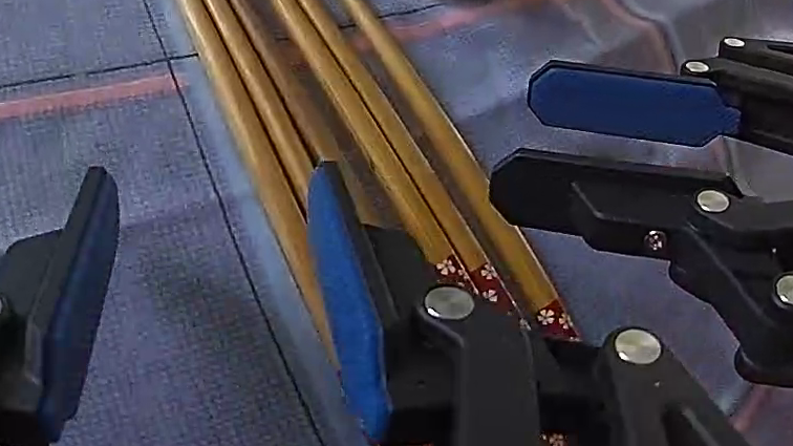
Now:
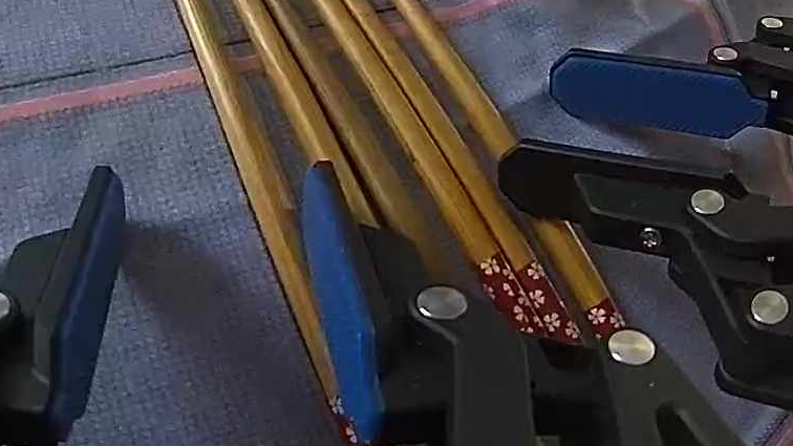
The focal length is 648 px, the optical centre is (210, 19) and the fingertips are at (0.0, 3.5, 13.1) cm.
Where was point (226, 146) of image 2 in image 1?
[198, 150]
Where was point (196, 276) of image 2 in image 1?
[170, 272]
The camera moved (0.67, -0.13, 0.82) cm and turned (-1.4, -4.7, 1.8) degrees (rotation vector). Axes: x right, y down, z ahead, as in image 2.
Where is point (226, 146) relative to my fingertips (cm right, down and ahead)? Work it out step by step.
Same point in image 1: (198, 150)
Lens distortion: small
Corrected for the turn = (198, 150) rotated by (1.4, 4.7, -1.8) degrees = (255, 133)
Disparity in x = 255 - 226 = 29 px
Pixels from centre = 255 - 210 = 45 px
Depth = (focal length · move right - pixels from centre · move ahead) / disparity = (648 · 0.67 - 45 · 0.82) / 29 = (434.16 - 36.9) / 29 = 397.26 / 29 = 13.7 cm
Right of the camera = (x - centre x) · depth / focal length = (226 - 210) · 13.7 / 648 = 0.3 cm
Down from the camera = (y - centre y) · depth / focal length = (146 - 19) · 13.7 / 648 = 2.7 cm
From the fingertips = (right, down, depth) - fingertips = (0.3, 2.7, 13.7) - (0.0, 3.5, 13.1) = (0.3, -0.8, 0.6) cm
Would closing now pinch that exact spot? maybe
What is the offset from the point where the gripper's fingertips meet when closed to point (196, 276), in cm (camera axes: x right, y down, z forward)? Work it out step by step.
Same point in image 1: (170, 272)
Lens distortion: small
Corrected for the turn = (170, 272) rotated by (1.4, 4.7, -1.8) degrees = (231, 254)
Disparity in x = 231 - 196 = 35 px
Pixels from centre = 231 - 210 = 21 px
Depth = (focal length · move right - pixels from centre · move ahead) / disparity = (648 · 0.67 - 21 · 0.82) / 35 = (434.16 - 17.22) / 35 = 416.94 / 35 = 11.9 cm
Right of the camera ≈ -0.3 cm
Down from the camera ≈ 5.0 cm
From the fingertips = (right, down, depth) - fingertips = (-0.3, 5.0, 11.9) - (0.0, 3.5, 13.1) = (-0.3, 1.5, -1.2) cm
Would closing now pinch that exact spot? maybe
